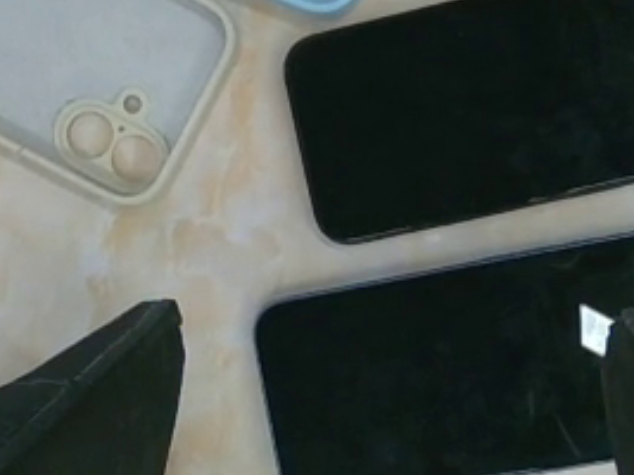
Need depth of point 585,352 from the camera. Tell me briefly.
Roughly 293 mm from the viewpoint.
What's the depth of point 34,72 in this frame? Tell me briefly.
The depth is 327 mm.
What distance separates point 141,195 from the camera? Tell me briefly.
About 317 mm from the camera.
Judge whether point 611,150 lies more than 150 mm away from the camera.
yes
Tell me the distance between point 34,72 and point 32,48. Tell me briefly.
Close to 8 mm.
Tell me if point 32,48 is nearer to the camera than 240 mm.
no
